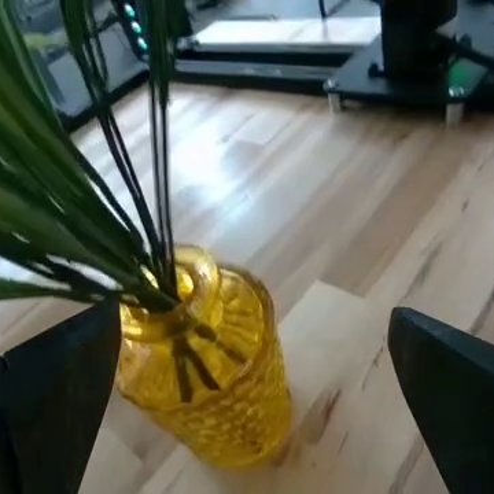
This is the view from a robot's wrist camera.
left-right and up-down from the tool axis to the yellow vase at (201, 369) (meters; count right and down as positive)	[-0.017, 0.036]
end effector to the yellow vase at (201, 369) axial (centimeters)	3.4
